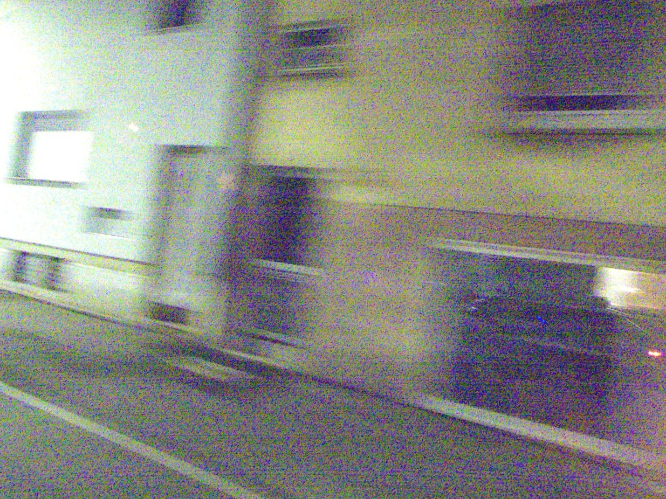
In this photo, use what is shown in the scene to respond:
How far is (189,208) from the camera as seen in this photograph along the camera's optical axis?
7.18 metres

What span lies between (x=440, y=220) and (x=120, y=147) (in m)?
4.65

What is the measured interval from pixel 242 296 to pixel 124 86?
11.6 ft

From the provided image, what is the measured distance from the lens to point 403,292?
220 inches

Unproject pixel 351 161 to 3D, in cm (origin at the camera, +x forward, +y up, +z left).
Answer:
(601, 95, -20)

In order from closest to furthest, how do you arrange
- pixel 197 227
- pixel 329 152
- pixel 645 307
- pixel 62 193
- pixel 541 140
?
pixel 645 307 → pixel 541 140 → pixel 329 152 → pixel 197 227 → pixel 62 193

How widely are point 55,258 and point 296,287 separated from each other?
4443 mm

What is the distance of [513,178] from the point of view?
17.6 ft

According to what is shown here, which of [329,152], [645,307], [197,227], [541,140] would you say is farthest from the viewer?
[197,227]

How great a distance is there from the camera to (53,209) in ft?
25.8

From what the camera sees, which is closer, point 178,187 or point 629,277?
point 629,277

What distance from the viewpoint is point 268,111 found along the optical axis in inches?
255

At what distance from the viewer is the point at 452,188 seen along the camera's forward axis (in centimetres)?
557

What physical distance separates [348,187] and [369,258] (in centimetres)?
83

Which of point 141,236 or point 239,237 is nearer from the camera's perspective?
point 239,237

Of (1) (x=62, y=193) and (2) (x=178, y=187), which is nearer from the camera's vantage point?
(2) (x=178, y=187)

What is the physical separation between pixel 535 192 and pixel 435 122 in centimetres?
119

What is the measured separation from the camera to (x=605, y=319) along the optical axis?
16.2 feet

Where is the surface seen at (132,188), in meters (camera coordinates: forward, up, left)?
(7.17, 0.81, 2.80)

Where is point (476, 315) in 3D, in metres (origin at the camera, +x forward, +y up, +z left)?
(5.30, -0.60, -1.35)

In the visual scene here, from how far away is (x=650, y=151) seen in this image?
4913 mm

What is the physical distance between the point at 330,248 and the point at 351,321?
805 mm

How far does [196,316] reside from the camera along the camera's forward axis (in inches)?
273
